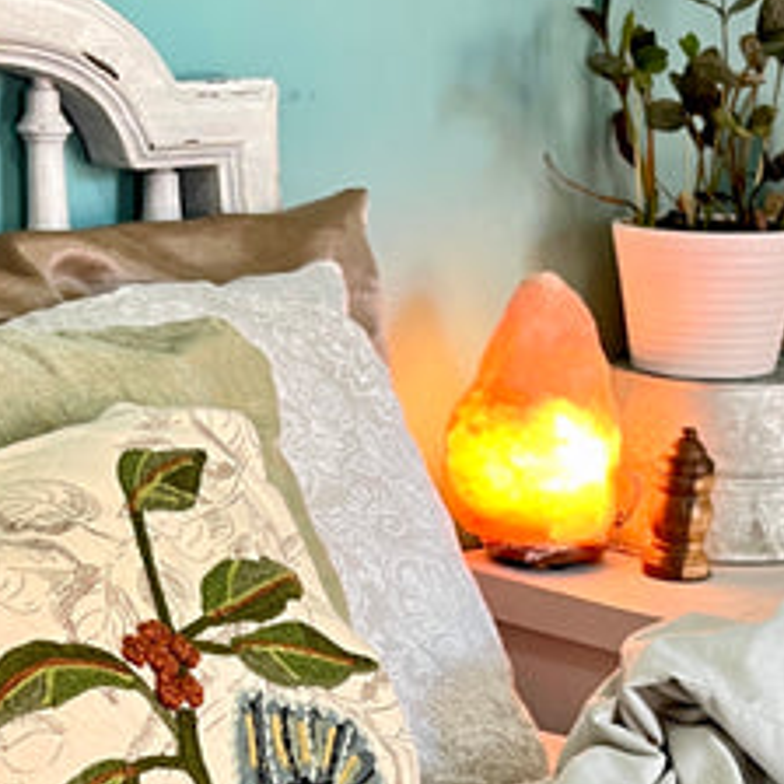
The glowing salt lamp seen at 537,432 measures 0.14 m across.
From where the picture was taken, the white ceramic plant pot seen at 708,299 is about 2.50 m away.
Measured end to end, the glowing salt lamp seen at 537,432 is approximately 0.24 m.
